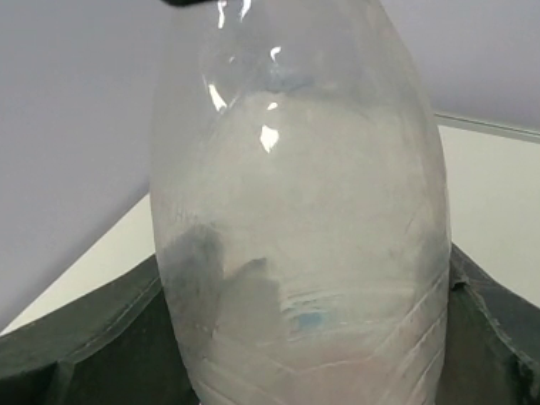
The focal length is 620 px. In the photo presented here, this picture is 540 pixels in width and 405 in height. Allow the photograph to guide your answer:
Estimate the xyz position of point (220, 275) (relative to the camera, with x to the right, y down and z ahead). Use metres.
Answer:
(-0.007, 0.011, 0.097)

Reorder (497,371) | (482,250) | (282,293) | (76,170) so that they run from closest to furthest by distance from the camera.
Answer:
(497,371)
(282,293)
(482,250)
(76,170)

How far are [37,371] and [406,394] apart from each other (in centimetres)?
6.1

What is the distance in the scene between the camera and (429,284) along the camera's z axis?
0.338ft

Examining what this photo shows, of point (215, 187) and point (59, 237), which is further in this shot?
point (59, 237)

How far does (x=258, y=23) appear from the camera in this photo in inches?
3.46

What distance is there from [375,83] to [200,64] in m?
0.026

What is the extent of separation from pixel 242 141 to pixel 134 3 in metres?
0.797

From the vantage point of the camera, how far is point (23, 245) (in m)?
0.795

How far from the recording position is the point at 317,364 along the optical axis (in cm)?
10.0

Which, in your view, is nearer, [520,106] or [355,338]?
[355,338]

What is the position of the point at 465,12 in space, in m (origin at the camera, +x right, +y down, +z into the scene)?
(0.279, -0.271, 0.841)

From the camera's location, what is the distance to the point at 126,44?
835mm

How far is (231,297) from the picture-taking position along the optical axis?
0.320ft

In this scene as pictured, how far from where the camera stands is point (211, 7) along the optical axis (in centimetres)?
9.0

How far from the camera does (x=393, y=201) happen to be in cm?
9.5

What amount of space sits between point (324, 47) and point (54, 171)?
0.762 m

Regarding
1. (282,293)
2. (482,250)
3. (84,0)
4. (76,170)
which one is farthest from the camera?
(76,170)

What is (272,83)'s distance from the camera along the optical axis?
88 mm

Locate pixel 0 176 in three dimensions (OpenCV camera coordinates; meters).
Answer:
(-0.304, -0.031, 0.742)

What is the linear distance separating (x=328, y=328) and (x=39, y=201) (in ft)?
2.476

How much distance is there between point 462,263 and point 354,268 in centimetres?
3.2

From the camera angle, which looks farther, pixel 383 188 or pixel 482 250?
pixel 482 250
